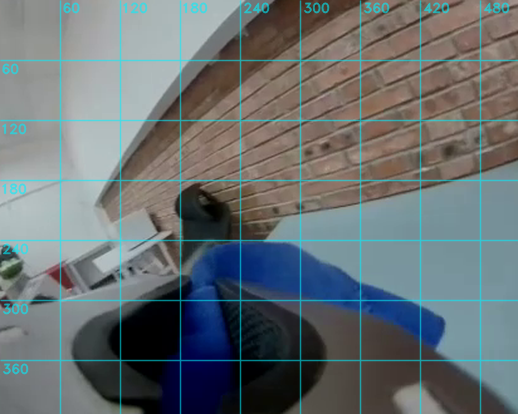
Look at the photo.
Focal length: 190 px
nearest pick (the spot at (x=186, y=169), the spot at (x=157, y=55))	the spot at (x=157, y=55)
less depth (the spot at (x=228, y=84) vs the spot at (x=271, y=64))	the spot at (x=271, y=64)
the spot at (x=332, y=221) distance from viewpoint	61.2 centimeters
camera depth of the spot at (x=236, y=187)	85.6 centimeters
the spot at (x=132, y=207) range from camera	172.7 centimeters
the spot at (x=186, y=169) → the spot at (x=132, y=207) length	122.3 centimeters
